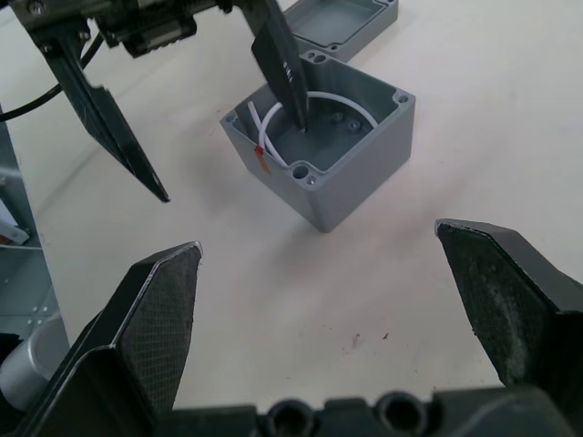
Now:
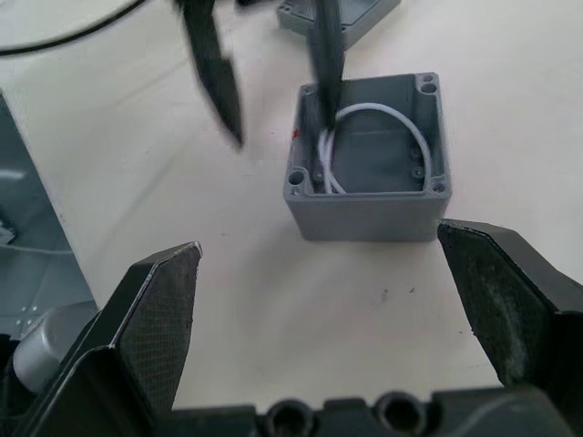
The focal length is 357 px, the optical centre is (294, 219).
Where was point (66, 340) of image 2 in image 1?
[52, 355]
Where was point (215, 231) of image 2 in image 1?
hidden
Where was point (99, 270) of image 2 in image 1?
[70, 297]
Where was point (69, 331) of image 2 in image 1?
[56, 347]
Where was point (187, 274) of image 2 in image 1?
on the gripper
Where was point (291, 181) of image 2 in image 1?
moved
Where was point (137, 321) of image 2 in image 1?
on the gripper
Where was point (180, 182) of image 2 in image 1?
[158, 206]
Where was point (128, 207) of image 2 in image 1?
[105, 230]
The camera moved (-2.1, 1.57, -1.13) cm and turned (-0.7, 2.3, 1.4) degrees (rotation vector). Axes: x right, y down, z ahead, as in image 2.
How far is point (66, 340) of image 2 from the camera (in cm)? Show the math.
Same point in image 1: (52, 355)
Lens distortion: small
With the camera's turn undone = (52, 355) rotated by (0.7, -2.3, -1.4) degrees = (35, 360)
Parallax in x = 35 − 66 = -31 px
Pixels from centre = 35 − 294 = -259 px
Depth = (focal length × move right − pixels from centre × move ahead) ÷ parallax = (357 × (-2.1) − (-259) × (-1.13)) ÷ (-31) = (-749.7 − 292.67) ÷ (-31) = -1042.37 ÷ (-31) = 33.6 cm
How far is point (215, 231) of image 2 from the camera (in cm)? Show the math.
Same point in image 1: hidden, so can't triangulate
Estimated depth ≈ 20.7 cm
